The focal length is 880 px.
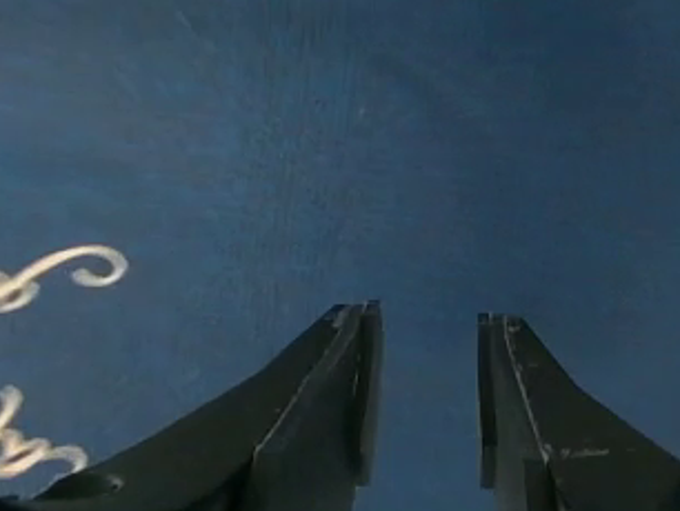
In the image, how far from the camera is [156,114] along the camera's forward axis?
0.194 m

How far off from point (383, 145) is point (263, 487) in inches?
4.79

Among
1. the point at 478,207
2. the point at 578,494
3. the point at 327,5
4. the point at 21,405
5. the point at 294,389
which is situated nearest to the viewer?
the point at 578,494

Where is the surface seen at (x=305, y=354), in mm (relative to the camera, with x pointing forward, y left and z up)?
(123, 4, -14)

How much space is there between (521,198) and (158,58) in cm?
8.6

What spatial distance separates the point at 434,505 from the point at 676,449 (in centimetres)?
7.1

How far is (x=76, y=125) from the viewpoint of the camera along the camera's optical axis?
0.642 ft

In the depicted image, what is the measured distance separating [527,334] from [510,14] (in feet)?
0.271

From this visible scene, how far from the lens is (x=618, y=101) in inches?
7.47

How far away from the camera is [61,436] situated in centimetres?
23.9

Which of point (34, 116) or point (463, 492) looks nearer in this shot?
point (34, 116)

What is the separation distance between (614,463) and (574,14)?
12.6cm

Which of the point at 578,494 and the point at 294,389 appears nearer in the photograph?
the point at 578,494

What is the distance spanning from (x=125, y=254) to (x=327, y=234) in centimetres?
4.7

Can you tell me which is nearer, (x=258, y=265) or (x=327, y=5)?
(x=327, y=5)

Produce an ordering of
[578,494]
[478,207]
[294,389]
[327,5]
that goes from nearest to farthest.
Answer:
1. [578,494]
2. [294,389]
3. [327,5]
4. [478,207]

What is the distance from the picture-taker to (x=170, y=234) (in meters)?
0.208

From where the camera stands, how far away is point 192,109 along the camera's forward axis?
194 mm

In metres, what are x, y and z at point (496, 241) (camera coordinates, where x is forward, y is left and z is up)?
(0.207, -0.038, 0.003)

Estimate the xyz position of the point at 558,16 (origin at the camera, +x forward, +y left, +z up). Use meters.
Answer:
(0.182, -0.047, 0.051)

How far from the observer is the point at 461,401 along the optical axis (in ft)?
0.760

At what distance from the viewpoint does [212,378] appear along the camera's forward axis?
0.749ft

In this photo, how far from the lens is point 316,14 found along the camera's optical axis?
18.3 cm
